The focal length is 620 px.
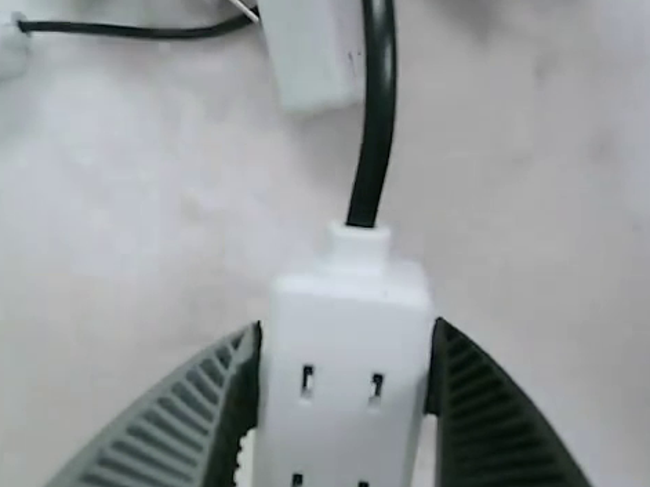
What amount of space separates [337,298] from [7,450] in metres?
0.18

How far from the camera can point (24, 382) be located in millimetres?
227

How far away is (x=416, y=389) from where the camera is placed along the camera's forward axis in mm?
116

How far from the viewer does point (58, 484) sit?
84 mm

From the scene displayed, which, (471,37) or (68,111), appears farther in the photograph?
(68,111)

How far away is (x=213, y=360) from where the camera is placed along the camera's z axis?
113 mm

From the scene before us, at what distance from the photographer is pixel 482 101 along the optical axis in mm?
187

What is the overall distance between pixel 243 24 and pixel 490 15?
7.4 centimetres

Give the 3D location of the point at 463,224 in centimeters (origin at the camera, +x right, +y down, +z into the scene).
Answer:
(4.3, -0.6, 19.4)

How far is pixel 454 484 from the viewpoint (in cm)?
8.7

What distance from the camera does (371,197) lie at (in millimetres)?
120

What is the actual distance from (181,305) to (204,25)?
9.2 centimetres

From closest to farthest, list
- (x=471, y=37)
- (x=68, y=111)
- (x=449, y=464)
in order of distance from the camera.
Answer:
(x=449, y=464), (x=471, y=37), (x=68, y=111)

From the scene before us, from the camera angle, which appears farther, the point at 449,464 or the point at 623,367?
the point at 623,367

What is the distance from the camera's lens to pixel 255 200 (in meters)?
0.20

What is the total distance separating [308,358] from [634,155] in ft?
0.41

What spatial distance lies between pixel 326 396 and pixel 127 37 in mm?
139

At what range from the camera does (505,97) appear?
186mm

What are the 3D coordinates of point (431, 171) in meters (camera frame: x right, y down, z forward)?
(0.033, -0.022, 0.193)

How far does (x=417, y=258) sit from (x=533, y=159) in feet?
0.15

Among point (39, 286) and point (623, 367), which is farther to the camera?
point (39, 286)

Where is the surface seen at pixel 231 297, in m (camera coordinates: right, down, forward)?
(-0.032, 0.018, 0.209)

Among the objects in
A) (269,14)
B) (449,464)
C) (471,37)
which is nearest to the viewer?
(449,464)
